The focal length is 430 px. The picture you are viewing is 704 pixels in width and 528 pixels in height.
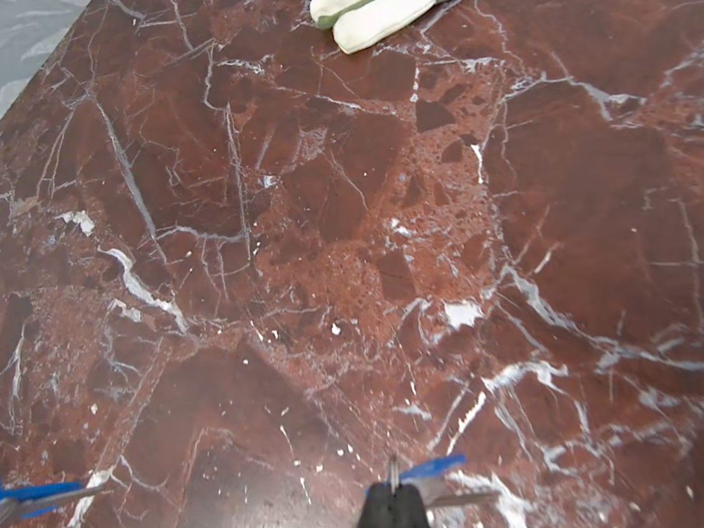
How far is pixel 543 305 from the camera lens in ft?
0.74

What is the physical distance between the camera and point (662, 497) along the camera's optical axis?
0.599 feet

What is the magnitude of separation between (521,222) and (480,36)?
5.37 inches

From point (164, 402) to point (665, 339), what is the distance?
30.2cm

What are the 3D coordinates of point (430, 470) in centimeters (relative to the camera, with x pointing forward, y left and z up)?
(22.4, -4.2, -10.0)

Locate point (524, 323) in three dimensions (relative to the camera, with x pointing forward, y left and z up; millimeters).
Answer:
(227, -94, -30)

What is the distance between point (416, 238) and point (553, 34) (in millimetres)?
157

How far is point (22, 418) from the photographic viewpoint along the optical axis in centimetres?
35.2

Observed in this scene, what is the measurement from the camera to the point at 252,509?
0.844 feet

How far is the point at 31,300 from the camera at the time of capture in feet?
1.29

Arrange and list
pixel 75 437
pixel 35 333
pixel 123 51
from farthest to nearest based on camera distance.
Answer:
pixel 123 51 → pixel 35 333 → pixel 75 437

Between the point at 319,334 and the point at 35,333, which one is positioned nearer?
the point at 319,334

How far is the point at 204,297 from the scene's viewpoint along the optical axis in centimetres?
32.0

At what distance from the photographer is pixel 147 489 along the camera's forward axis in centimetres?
28.9

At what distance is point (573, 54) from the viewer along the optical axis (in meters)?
0.26

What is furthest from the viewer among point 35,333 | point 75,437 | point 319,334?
point 35,333

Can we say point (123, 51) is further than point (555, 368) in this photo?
Yes

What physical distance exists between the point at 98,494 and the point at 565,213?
0.34 meters

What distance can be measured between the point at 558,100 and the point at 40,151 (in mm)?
484

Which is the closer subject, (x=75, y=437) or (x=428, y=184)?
(x=428, y=184)

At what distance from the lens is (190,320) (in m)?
0.32

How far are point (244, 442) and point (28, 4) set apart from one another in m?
0.57

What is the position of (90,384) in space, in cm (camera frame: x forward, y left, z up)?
(33.6, 18.9, -8.2)
